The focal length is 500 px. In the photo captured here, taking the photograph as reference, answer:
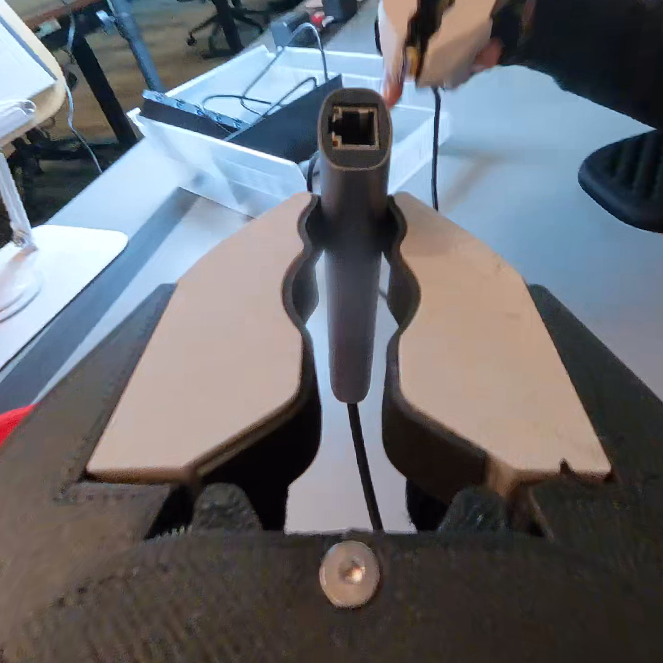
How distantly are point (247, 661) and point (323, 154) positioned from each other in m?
0.080

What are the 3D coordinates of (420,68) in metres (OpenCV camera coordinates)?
(0.047, -0.140, 0.240)

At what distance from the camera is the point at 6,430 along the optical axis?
27.0 cm

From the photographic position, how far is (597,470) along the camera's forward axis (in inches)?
2.64

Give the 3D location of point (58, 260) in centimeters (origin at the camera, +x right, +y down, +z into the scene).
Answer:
(-29.3, -8.3, 54.4)

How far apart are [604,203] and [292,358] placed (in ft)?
1.397

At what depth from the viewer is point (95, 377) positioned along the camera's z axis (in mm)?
80

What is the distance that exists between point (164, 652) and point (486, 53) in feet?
1.074

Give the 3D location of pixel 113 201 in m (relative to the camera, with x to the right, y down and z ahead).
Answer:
(-0.274, -0.169, 0.618)

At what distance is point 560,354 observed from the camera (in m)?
0.080

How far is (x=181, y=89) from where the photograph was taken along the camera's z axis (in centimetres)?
55.9

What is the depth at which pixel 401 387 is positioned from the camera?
7.7 cm

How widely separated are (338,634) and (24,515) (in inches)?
1.54

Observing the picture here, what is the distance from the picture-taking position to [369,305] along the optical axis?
0.449 ft

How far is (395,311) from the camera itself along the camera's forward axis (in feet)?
0.350

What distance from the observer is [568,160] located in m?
0.469
